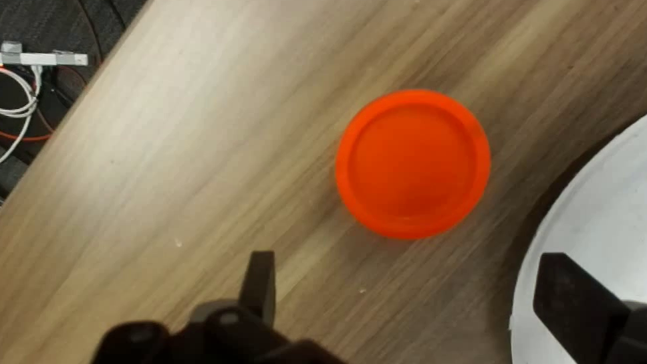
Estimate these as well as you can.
Is it the case that the spot at [195, 255] is closer to the camera than the spot at [53, 48]? Format: JSON Answer: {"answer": true}
Tell me the distance from the viewpoint to the spot at [309, 294]. Answer in cm. Roughly is fine. Format: JSON Answer: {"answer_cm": 24}
What is the depth value of the spot at [347, 135] (cm)? Roughly is fine. Format: JSON Answer: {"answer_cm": 16}
